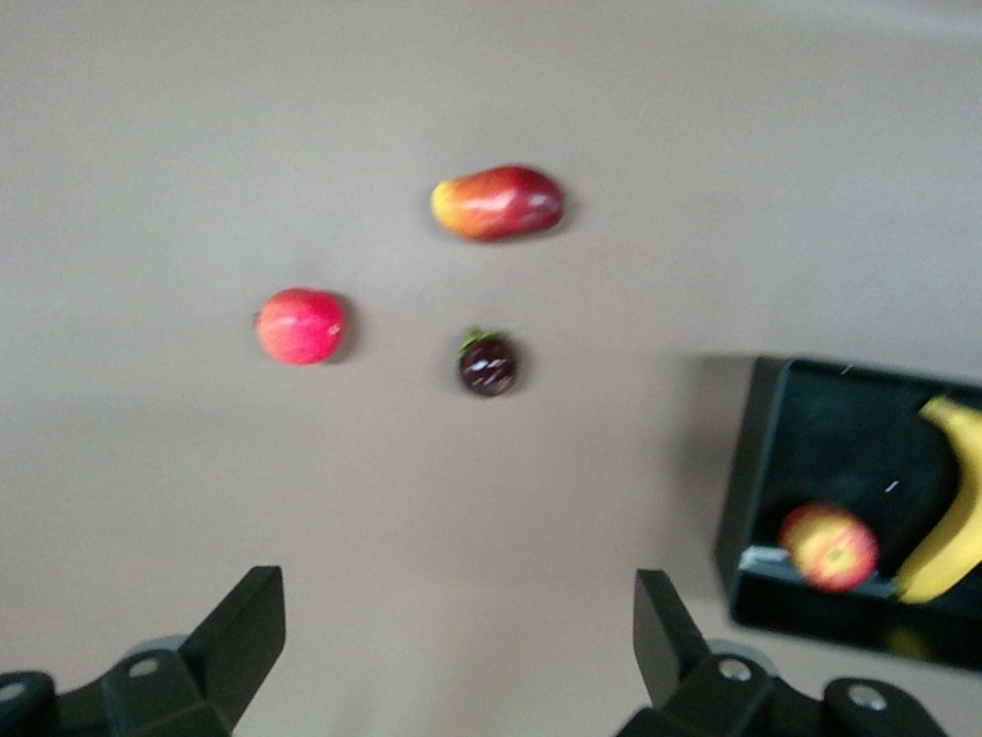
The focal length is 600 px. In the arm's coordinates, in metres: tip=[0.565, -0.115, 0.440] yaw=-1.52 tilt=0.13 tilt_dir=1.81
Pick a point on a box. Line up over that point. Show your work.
Box: pixel (763, 459)
Spot straight below the gripper: (542, 386)
Gap right in the picture ≈ 0.185 m
Gap up in the picture ≈ -0.048 m
Picture right, in the arm's axes = (cos(yaw), sin(yaw)) = (cos(-1.52), sin(-1.52)) = (0.051, -0.999)
Picture up, in the arm's axes = (-sin(yaw), cos(yaw)) = (0.999, 0.051)
Move = gap right × picture right + gap up × picture up = 0.185 × (0.051, -0.999) + (-0.048) × (0.999, 0.051) = (-0.039, -0.187) m
New position = tip + move = (0.565, -0.115) + (-0.039, -0.187) = (0.526, -0.302) m
Distance to move = √((-0.039)² + (-0.187)²) = 0.191 m
Lined up before the move (within 0.02 m)? 0.191 ≥ 0.02, so no
